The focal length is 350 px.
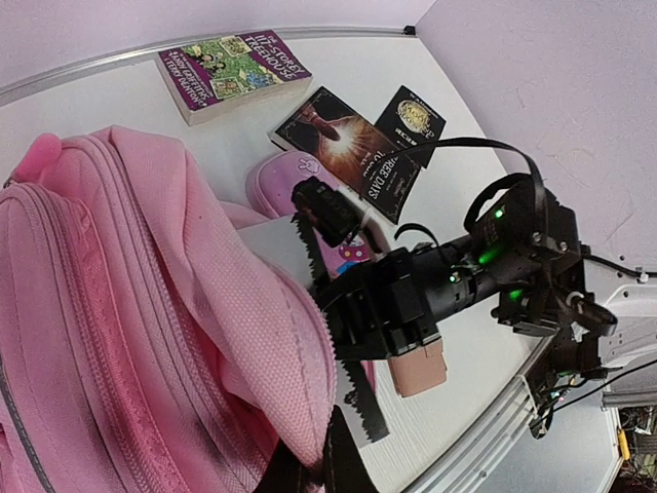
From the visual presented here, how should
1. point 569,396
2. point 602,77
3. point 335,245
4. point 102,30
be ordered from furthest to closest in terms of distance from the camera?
point 569,396 > point 602,77 > point 102,30 > point 335,245

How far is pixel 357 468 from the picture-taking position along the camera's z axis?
0.062 m

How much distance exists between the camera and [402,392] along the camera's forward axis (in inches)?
16.37

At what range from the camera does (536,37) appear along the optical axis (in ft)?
1.711

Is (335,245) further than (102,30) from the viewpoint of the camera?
No

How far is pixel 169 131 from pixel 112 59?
17.9 cm

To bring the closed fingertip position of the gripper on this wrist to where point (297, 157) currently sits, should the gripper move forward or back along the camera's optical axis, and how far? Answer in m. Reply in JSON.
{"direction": "forward", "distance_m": 0.330}

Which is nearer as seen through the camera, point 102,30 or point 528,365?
point 102,30

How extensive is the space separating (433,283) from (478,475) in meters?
0.411

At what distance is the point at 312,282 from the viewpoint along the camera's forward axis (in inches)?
9.27

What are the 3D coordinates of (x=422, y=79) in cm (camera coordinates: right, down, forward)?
(21.4, -33.4, 65.5)

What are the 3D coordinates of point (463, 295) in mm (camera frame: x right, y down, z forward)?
(105, 40, 240)

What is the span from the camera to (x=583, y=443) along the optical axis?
0.540 meters

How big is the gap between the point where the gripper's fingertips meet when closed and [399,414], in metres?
0.379

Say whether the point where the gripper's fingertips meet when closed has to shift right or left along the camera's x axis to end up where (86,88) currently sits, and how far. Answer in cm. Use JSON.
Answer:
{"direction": "left", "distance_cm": 32.1}

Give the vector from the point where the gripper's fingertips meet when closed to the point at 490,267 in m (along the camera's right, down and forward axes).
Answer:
(0.123, -0.032, 0.138)

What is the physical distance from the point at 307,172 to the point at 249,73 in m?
0.178

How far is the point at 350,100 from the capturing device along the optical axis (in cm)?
54.7

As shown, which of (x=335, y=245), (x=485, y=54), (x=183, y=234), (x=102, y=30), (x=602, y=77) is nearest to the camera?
(x=183, y=234)

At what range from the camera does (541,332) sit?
256mm

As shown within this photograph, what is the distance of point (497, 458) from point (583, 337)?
270 millimetres

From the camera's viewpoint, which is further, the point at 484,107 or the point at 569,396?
the point at 484,107

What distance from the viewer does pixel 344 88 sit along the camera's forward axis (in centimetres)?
55.2

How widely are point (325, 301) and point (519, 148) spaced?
654mm

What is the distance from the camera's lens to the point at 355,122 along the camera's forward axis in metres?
0.526

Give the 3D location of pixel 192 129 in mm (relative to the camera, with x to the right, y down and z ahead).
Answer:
(-167, -144, 422)

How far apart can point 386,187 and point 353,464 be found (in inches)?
18.40
